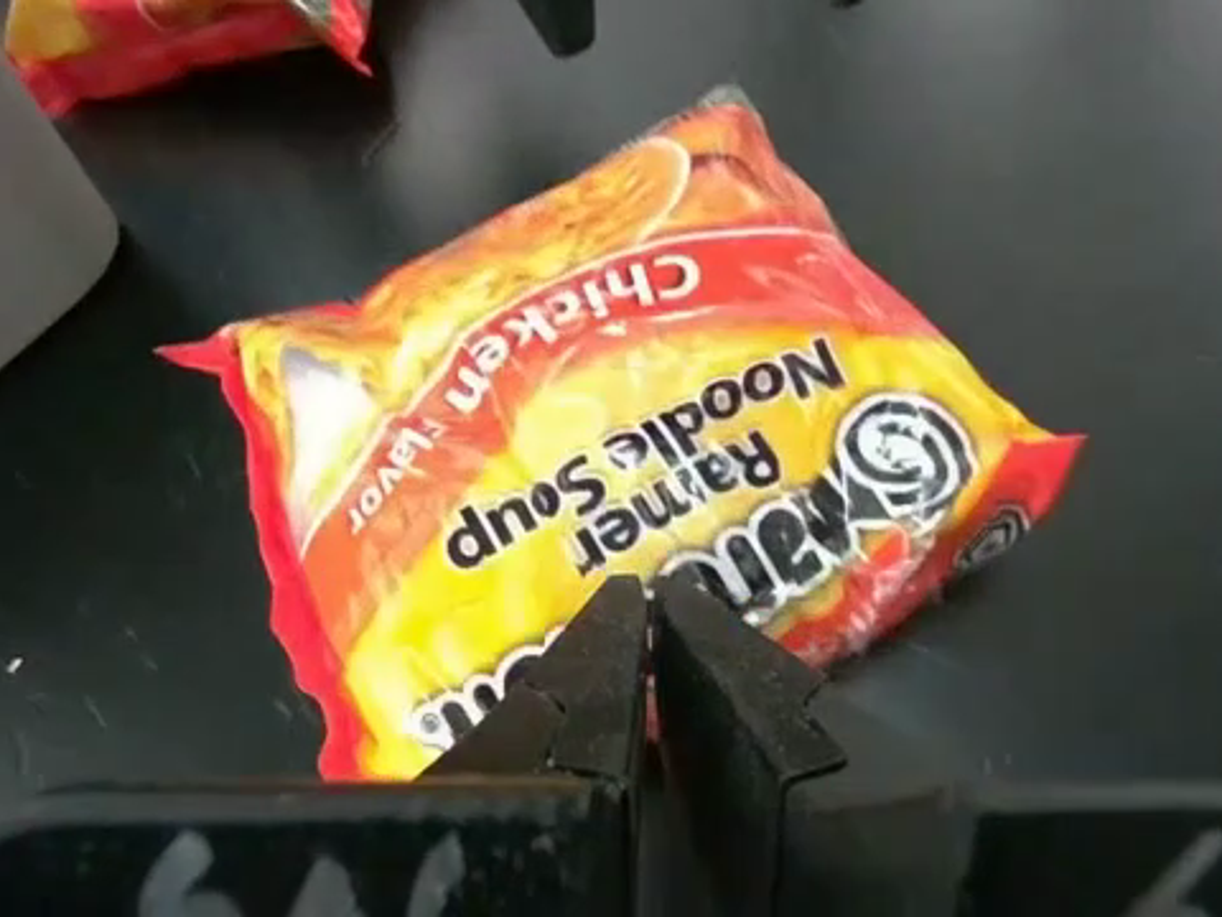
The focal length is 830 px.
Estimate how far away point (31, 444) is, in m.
0.19
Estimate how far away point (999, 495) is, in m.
0.12
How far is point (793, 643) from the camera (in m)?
0.12
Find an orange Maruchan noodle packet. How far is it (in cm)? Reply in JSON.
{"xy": [617, 436], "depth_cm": 12.2}
